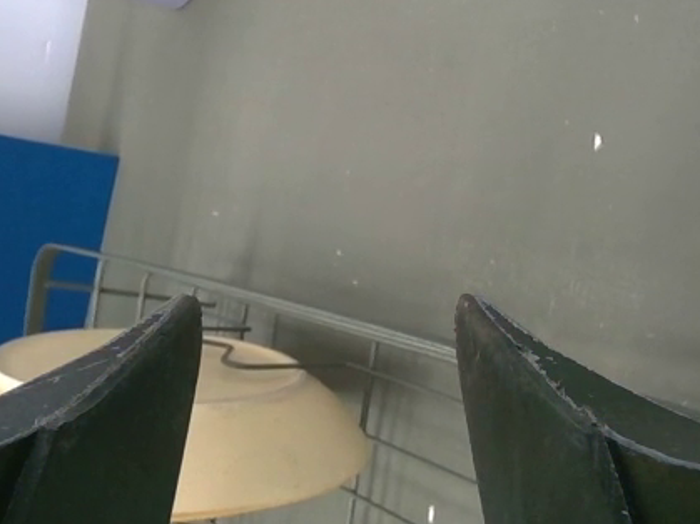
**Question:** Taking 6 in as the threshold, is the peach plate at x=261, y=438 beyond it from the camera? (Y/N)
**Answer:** Y.

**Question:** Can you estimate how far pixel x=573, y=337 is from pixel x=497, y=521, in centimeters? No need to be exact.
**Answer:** roughly 17 cm

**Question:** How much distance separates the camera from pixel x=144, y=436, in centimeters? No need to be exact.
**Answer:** Estimated at 11 cm.

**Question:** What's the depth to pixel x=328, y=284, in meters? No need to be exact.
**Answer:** It's roughly 0.38 m from the lens.

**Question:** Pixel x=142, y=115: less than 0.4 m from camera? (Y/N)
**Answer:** N.

